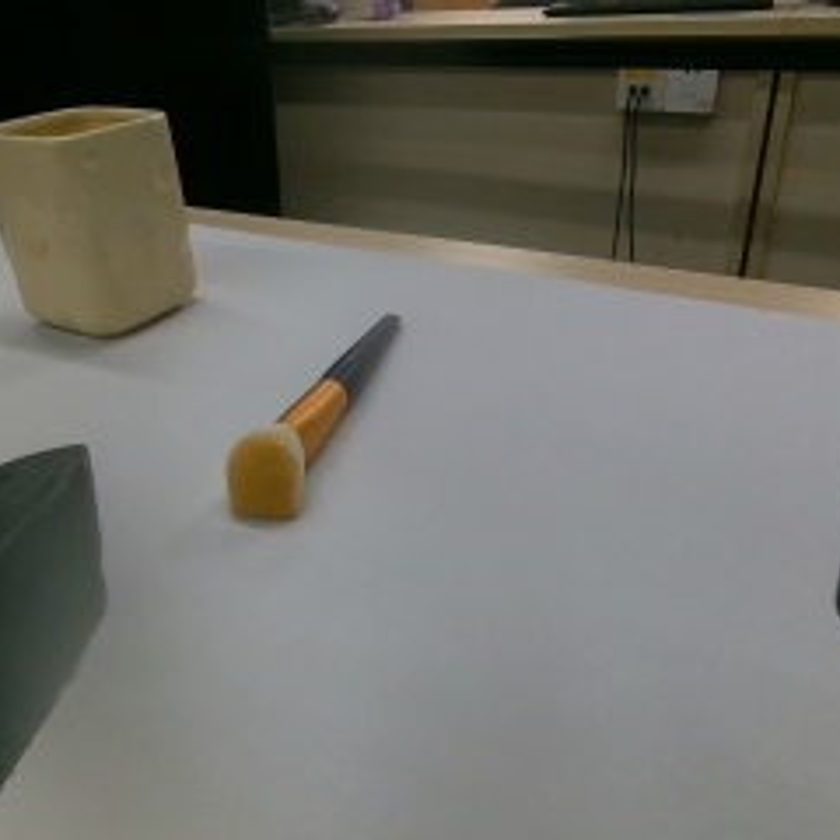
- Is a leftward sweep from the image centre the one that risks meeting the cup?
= yes
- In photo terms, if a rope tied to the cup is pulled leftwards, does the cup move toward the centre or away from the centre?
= away from the centre
